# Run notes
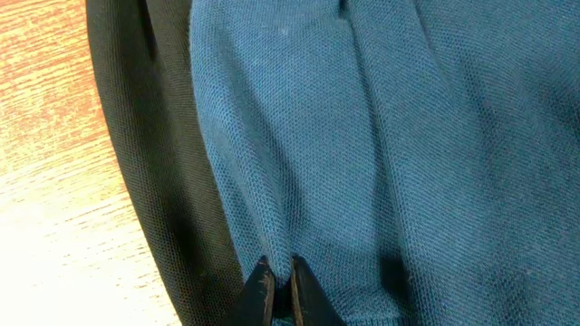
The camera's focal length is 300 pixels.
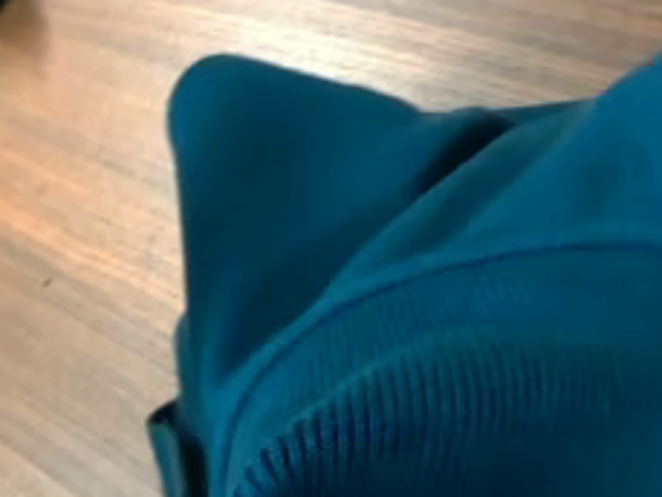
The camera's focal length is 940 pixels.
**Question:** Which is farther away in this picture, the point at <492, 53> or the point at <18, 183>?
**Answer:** the point at <18, 183>

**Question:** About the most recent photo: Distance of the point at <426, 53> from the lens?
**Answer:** 35.3 cm

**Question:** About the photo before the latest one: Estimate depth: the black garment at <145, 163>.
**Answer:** 12.3 cm

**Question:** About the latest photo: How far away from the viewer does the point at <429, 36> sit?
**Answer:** 35.4 cm

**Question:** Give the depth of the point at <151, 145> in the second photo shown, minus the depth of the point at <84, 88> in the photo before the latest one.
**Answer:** 27.2 cm

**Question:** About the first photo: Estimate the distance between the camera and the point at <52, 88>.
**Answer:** 13.4 cm

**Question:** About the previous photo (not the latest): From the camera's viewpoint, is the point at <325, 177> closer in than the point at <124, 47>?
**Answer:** yes

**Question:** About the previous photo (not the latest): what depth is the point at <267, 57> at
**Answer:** 12.5 cm

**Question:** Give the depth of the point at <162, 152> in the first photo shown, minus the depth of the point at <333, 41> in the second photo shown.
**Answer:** -24.7 cm

